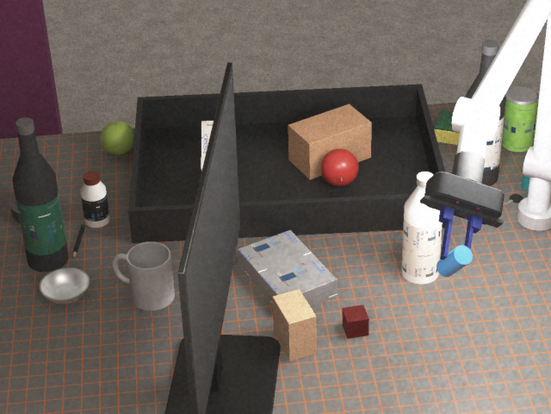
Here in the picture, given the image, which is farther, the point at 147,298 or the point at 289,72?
the point at 289,72

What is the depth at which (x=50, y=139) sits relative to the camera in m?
2.65

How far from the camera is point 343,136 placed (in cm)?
248.5

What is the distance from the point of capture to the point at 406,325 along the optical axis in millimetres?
2152

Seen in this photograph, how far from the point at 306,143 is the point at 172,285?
438mm

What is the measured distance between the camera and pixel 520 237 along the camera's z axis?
2338 mm

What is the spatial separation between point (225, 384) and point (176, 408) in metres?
0.09

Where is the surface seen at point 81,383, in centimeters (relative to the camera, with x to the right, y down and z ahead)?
(-31.9, 29.0, 206.0)

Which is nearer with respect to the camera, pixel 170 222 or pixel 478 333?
pixel 478 333

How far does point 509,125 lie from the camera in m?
2.53

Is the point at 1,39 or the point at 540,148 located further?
the point at 1,39

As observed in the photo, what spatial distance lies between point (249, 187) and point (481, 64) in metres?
0.51

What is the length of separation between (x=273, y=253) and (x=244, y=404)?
0.35 m

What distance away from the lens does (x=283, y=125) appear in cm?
266.1

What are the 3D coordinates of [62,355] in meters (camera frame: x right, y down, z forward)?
(-0.360, 0.251, 2.114)

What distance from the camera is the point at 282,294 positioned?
2.10 meters

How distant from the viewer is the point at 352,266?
2.28 m
